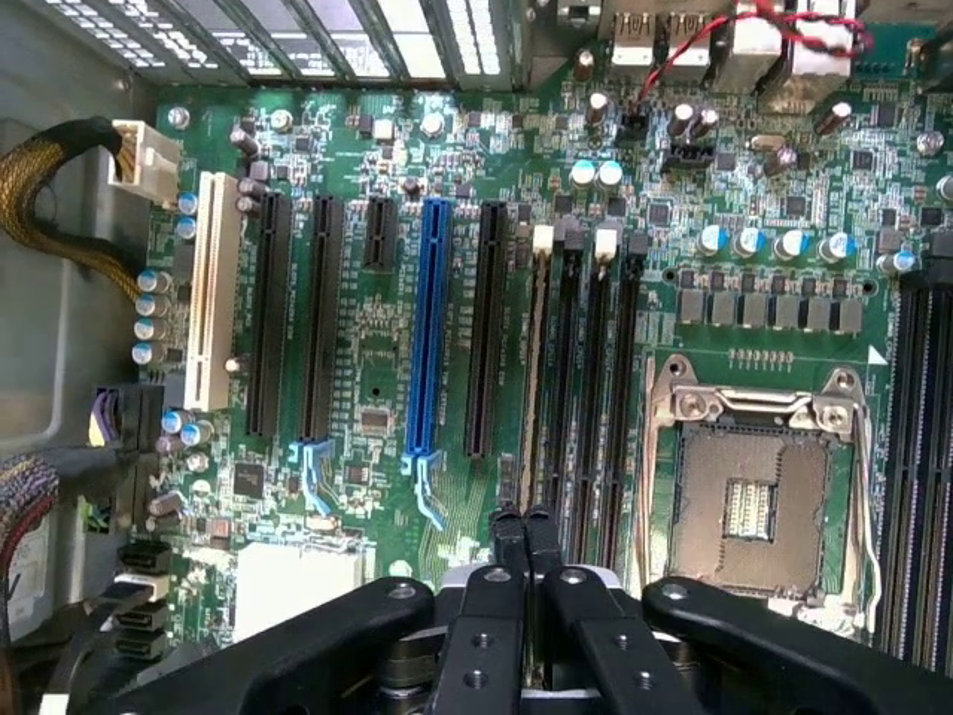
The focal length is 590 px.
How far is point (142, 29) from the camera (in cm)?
19.0
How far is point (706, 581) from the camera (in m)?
0.204
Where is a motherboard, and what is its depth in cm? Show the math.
Pixel: (432, 309)
Endpoints: (140, 337), (897, 333)
Size in the image = sqrt((897 - 140)^2 + (337 - 333)^2) = 757 px
Actual size ≈ 27.2 cm
Depth = focal length * actual size / size in the image = 590 * 27.2 / 757 = 21.2 cm
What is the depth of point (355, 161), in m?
0.221
